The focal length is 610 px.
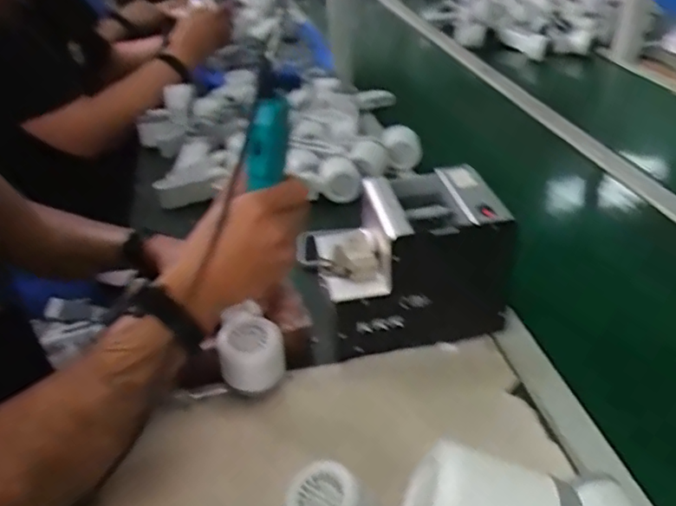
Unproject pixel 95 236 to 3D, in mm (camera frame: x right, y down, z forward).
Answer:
(-262, -17, 663)

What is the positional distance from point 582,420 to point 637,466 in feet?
1.064

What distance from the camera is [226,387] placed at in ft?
1.932

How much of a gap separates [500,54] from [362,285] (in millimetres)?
996

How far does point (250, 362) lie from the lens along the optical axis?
533mm

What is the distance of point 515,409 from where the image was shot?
56.2 cm

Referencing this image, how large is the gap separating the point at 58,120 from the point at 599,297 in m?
0.751

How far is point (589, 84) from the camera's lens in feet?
4.676

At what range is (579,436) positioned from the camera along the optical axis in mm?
530

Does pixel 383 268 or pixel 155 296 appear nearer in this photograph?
pixel 155 296

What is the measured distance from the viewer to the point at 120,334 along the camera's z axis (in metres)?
0.451

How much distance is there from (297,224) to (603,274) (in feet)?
1.519

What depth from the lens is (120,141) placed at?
3.718 feet

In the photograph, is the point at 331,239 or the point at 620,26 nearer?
the point at 331,239

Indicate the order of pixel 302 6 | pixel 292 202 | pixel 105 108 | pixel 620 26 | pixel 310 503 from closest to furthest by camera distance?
1. pixel 310 503
2. pixel 292 202
3. pixel 105 108
4. pixel 620 26
5. pixel 302 6

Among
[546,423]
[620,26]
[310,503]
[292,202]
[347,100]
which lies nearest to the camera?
[310,503]

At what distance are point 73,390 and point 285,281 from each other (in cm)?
24.4

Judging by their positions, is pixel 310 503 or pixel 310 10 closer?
pixel 310 503

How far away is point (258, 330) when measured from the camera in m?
0.557

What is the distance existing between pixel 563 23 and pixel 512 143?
1.383 ft

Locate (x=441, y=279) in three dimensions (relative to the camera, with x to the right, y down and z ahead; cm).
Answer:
(9.8, 2.5, 57.8)

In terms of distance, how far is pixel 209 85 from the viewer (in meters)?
1.028

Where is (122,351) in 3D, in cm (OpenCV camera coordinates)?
(-15.7, 7.2, 44.7)
